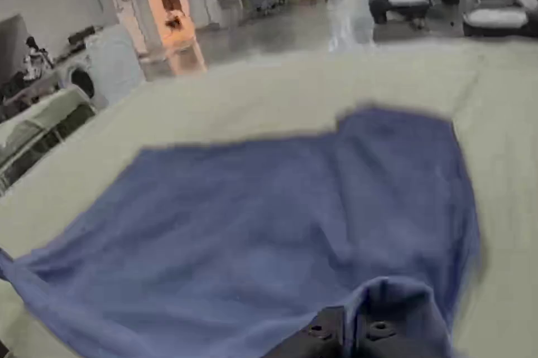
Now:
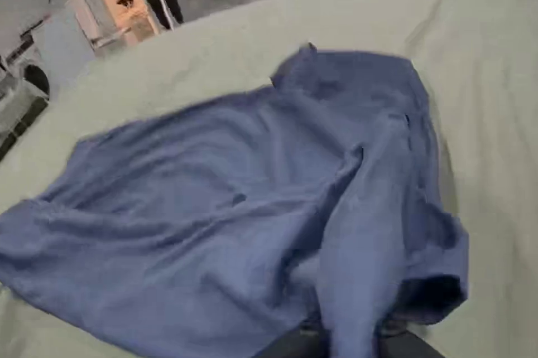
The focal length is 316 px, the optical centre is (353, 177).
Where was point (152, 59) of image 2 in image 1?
[211, 89]
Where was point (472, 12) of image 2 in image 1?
[508, 82]
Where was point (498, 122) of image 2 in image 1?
[523, 182]
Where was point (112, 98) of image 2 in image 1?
[171, 119]
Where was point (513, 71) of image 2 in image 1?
out of view
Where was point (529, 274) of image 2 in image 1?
out of view
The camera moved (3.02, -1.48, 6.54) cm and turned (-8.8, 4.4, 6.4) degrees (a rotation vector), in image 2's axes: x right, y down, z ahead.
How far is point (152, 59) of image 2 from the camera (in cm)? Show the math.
Same point in image 1: (211, 89)
Lens distortion: too large to triangulate
Depth ≈ 74.2 cm
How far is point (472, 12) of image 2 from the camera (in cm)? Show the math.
Same point in image 1: (508, 82)
Lens distortion: too large to triangulate
Depth ≈ 54.0 cm
